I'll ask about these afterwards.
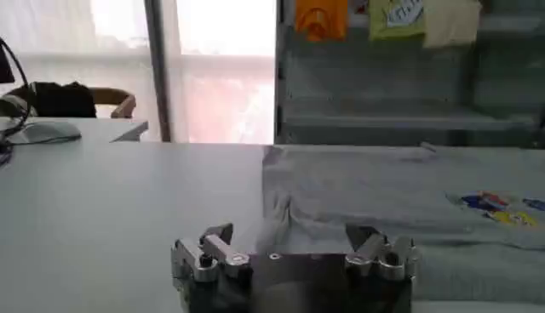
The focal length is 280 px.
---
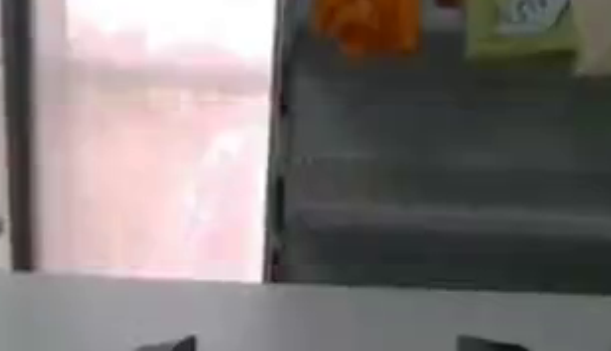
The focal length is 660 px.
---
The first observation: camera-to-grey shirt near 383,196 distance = 381 mm.
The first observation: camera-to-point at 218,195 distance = 378 mm.
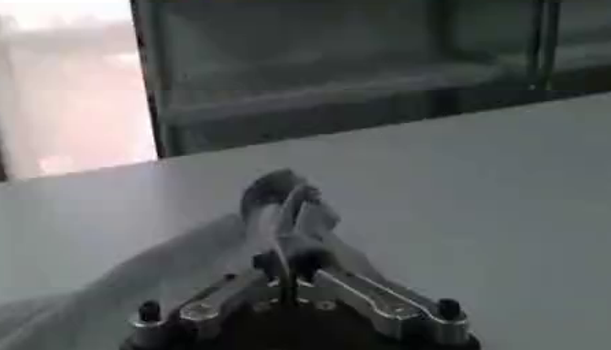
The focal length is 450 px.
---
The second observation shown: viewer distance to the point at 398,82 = 1537 mm.
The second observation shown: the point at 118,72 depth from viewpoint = 1718 mm.
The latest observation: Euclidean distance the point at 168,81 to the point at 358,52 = 644 mm.
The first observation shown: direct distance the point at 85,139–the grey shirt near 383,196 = 590 mm.
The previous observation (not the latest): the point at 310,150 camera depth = 1556 mm.
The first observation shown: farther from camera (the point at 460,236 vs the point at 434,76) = The point at 434,76.
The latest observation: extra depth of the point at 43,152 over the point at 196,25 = 234 mm.
